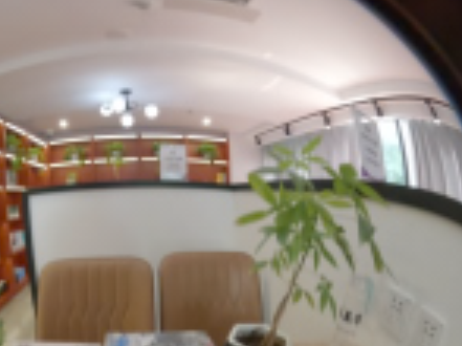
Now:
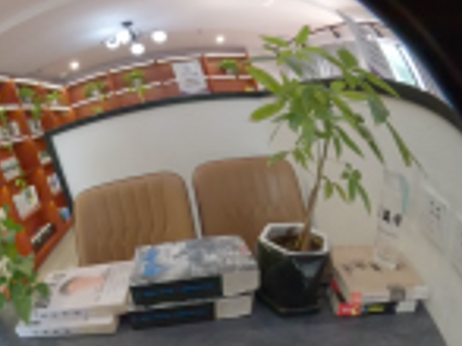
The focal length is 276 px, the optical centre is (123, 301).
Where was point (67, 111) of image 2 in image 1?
[43, 170]
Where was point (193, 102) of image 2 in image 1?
[171, 188]
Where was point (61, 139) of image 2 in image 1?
[37, 201]
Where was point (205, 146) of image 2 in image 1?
[173, 234]
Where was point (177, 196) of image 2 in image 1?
[142, 283]
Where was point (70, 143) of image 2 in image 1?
[45, 207]
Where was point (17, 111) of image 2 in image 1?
out of view
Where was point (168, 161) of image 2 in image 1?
[134, 244]
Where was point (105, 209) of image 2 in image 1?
[70, 283]
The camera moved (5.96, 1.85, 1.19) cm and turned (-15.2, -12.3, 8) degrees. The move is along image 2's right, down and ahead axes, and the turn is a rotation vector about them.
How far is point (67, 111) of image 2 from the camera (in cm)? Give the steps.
Same point in image 1: (43, 170)
Lens distortion: too large to triangulate
Estimated depth: about 381.8 cm
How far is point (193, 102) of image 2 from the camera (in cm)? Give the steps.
Same point in image 1: (171, 188)
Lens distortion: too large to triangulate
Estimated depth: about 106.3 cm
